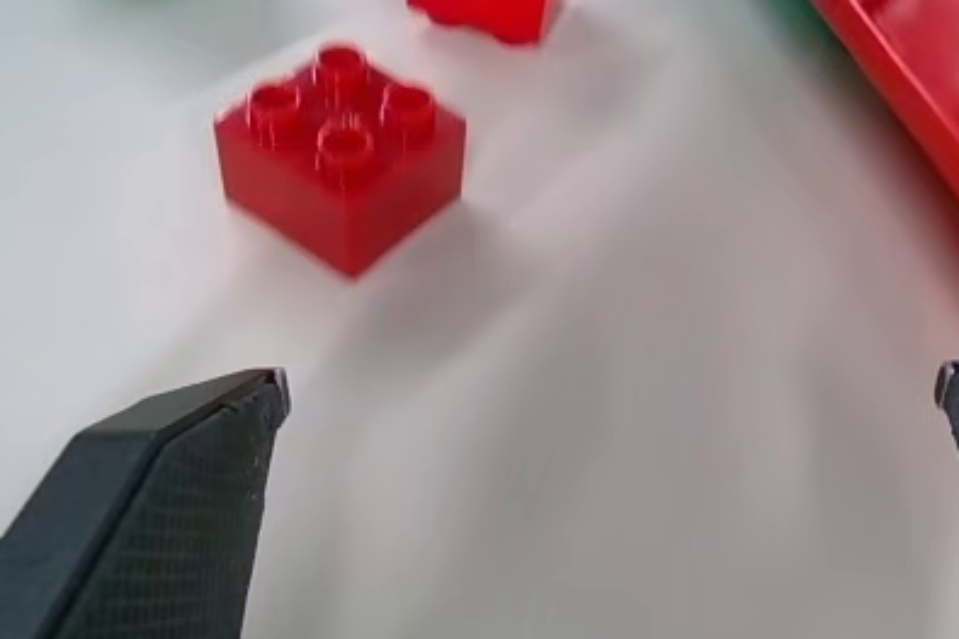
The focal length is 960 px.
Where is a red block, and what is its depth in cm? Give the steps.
Location: (341, 156)
Opposite edges: (254, 95), (433, 215)
Apparent span = √((433 - 254)² + (215 - 95)²) = 216 px
True span ≈ 3.8 cm
Distance = focal length × true span / apparent span = 960 × 3.8 / 216 = 16.9 cm
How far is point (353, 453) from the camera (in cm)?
14.9
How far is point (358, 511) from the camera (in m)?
0.14
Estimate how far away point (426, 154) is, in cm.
17.0
